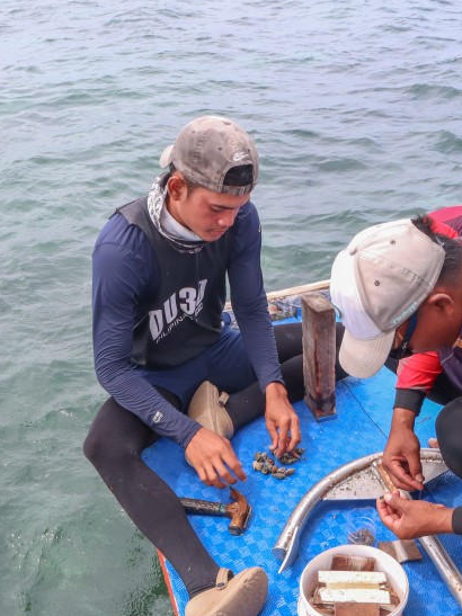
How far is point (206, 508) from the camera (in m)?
2.875
